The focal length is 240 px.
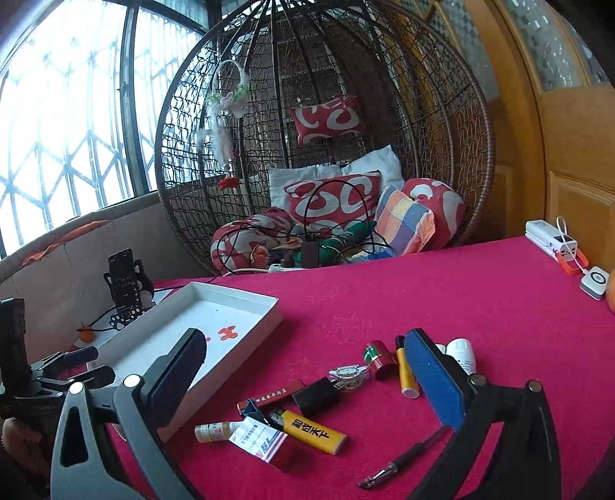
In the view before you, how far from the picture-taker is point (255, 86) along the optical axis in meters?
0.798

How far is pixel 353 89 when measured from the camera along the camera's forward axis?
814mm

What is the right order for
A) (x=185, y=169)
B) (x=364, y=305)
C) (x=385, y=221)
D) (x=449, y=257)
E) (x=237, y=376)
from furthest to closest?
1. (x=185, y=169)
2. (x=385, y=221)
3. (x=449, y=257)
4. (x=364, y=305)
5. (x=237, y=376)

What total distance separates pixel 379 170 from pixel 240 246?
0.623 m

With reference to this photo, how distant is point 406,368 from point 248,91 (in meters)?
0.779

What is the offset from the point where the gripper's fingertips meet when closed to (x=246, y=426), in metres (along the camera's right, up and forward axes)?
(-0.055, -0.116, 0.044)

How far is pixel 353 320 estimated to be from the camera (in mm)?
332

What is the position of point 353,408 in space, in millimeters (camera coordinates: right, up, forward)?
(49, -150, 202)

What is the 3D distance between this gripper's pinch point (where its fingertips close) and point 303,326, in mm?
228

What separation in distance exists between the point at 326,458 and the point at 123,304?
503 mm

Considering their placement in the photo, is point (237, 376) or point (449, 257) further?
point (449, 257)

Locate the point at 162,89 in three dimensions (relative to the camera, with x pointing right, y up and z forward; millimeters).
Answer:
(-819, 978, 905)

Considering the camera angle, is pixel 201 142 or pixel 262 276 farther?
pixel 201 142

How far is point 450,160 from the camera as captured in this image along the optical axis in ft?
2.007

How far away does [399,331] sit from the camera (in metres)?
0.286

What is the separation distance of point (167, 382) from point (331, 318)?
0.300 meters

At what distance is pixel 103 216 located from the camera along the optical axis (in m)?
0.534

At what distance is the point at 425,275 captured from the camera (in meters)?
0.385

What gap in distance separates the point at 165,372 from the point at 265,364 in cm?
23.7

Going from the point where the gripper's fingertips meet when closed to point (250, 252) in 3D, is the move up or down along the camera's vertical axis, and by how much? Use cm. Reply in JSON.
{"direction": "up", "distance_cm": 5.6}

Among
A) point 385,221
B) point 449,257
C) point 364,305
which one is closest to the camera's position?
point 364,305

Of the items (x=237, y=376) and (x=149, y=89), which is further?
(x=149, y=89)

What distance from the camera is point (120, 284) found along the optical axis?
1.383ft

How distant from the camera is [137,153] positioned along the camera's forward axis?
2.332 feet

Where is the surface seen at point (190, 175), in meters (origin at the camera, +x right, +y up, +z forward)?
(-0.407, 0.295, 0.731)

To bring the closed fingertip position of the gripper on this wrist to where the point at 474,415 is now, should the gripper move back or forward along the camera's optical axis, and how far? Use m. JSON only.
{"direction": "back", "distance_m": 0.084}

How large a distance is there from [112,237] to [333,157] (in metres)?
0.964
